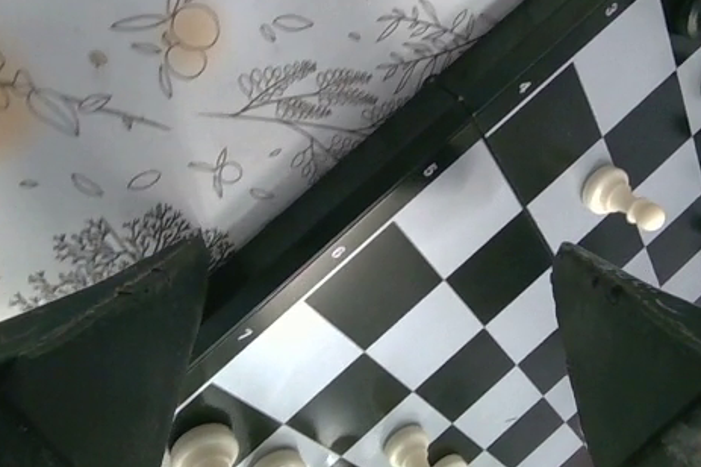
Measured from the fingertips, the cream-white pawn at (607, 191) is 8.2 cm away.
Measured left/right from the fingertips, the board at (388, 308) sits 0.4 cm right.
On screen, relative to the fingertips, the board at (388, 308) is lower.
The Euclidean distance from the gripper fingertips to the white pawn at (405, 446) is 8.7 cm.
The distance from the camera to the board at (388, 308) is 16.9 cm.
